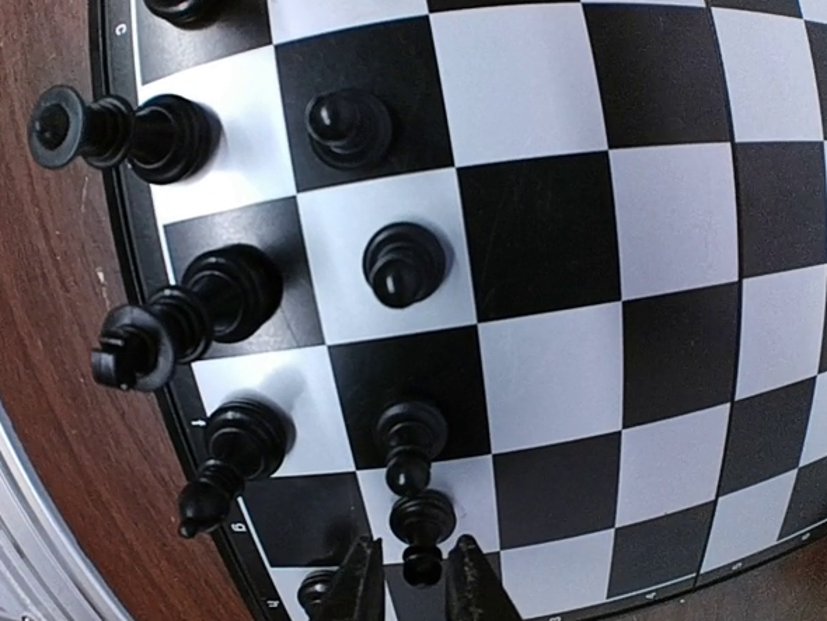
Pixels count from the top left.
my fingertips and the black pawn seen at (x=422, y=520), less than 0.8 inches apart?
Yes

